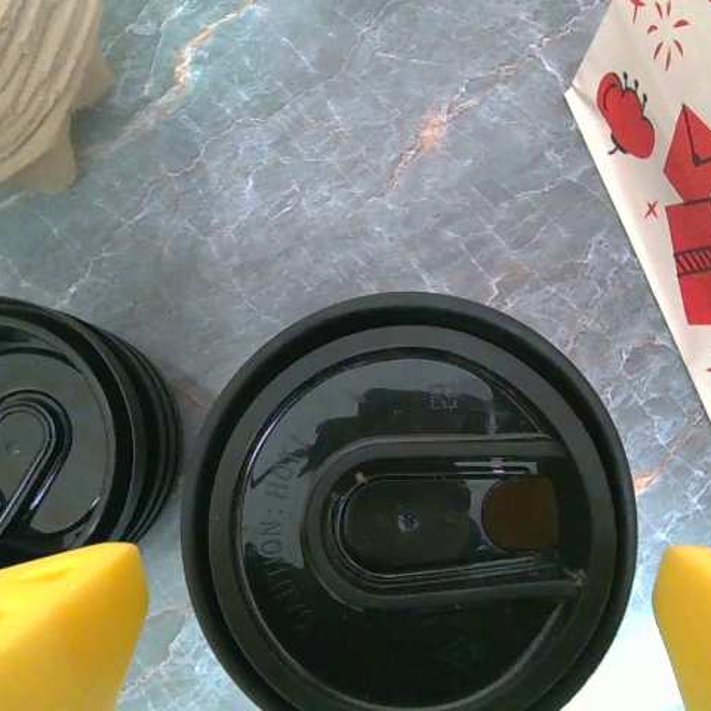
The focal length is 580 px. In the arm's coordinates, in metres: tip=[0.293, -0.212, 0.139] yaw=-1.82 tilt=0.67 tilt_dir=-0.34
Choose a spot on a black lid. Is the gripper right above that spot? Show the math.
Black lid: at (465, 591)
Spot straight below the gripper: (395, 563)
Gap right in the picture ≈ 0.013 m
Gap up in the picture ≈ -0.005 m
Picture right, in the arm's axes = (cos(yaw), sin(yaw)) = (cos(-1.82), sin(-1.82)) = (-0.247, -0.969)
Picture up, in the arm's axes = (-sin(yaw), cos(yaw)) = (0.969, -0.247)
Move = gap right × picture right + gap up × picture up = 0.013 × (-0.247, -0.969) + (-0.005) × (0.969, -0.247) = (-0.008, -0.011) m
Target = tip + move = (0.293, -0.212) + (-0.008, -0.011) = (0.285, -0.223) m
Length of the move = √((-0.008)² + (-0.011)²) = 0.014 m
Lined up (within 0.02 m)? 0.014 < 0.02, so yes
